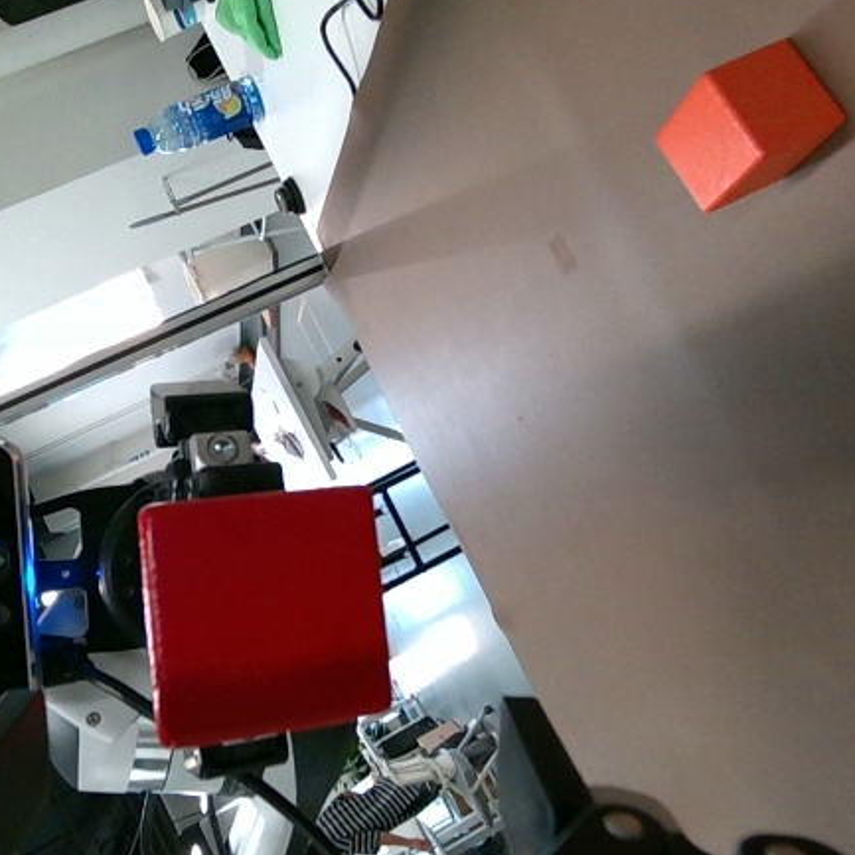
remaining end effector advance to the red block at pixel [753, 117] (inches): 7.7
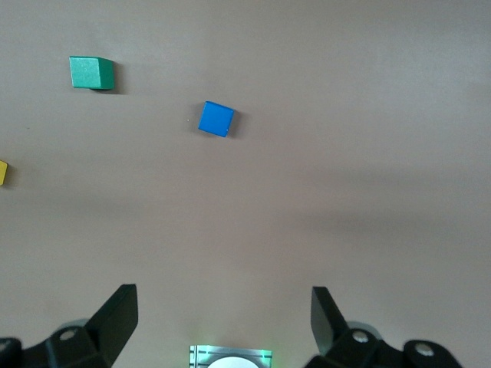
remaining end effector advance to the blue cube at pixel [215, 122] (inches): 14.3
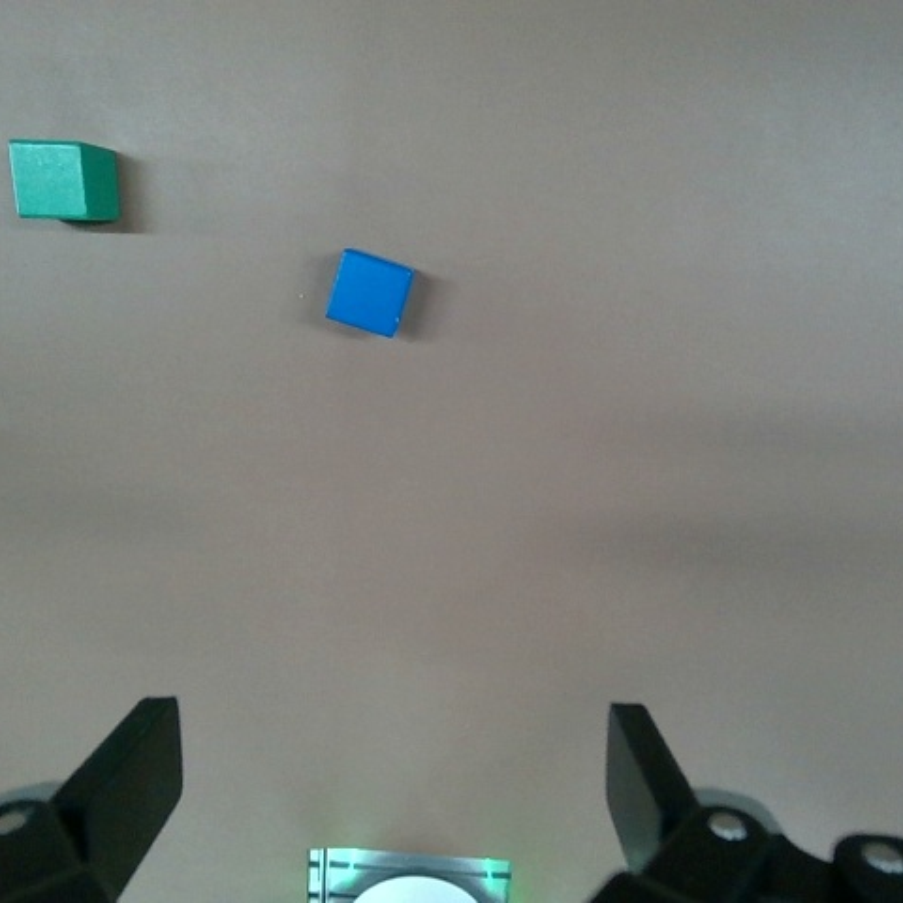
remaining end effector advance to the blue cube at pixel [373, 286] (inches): 14.2
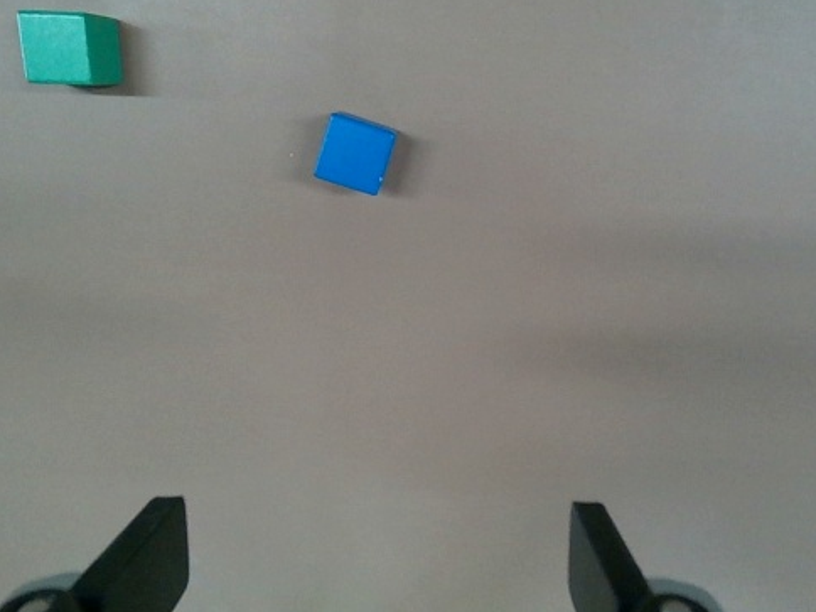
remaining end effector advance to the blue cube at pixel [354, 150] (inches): 13.3
